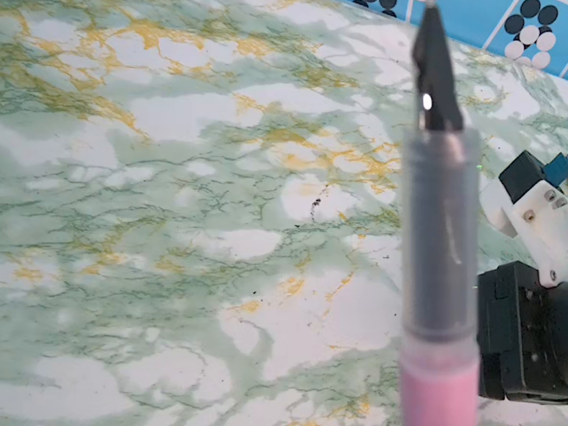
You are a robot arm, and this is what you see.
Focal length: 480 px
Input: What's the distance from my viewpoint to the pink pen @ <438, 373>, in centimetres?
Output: 6.4 centimetres
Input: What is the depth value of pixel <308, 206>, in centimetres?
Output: 38.9 centimetres
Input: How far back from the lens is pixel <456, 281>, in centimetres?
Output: 6.2 centimetres
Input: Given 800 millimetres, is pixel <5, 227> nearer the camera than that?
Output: Yep
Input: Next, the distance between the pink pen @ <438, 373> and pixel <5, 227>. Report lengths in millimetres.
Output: 334 millimetres
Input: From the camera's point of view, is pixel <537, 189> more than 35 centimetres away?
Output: Nope
